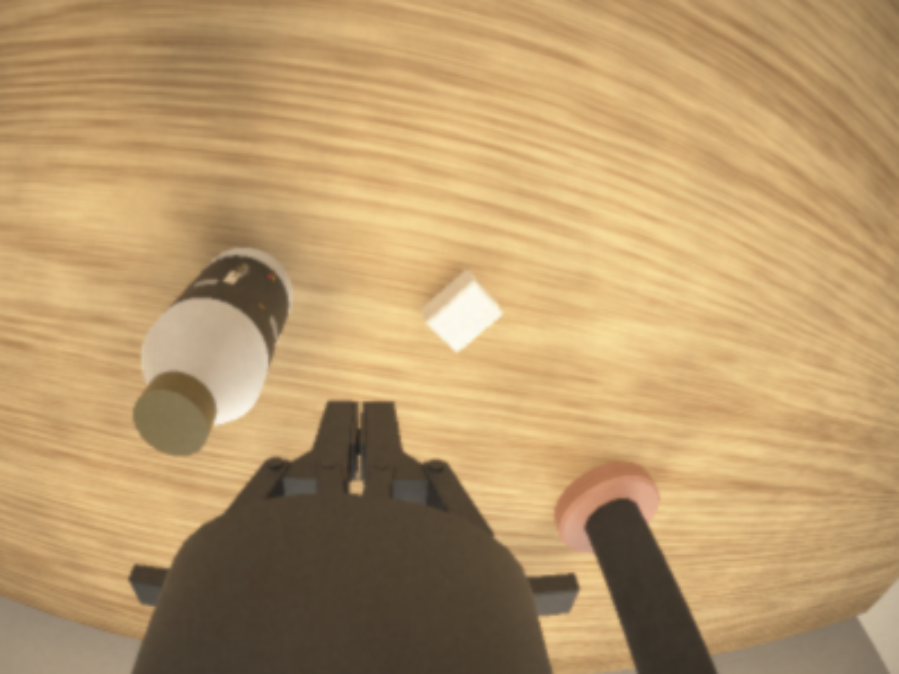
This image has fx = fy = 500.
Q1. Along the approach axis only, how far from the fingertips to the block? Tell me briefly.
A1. Close to 4.0in.

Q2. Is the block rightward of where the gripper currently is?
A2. yep

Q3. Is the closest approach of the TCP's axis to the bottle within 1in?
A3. nope

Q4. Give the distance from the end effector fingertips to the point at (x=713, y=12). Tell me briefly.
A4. Looks like 11.9in.

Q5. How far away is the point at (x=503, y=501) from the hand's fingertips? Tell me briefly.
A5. The gap is 9.3in.

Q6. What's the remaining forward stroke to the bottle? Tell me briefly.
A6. About 0.8in along the axis.

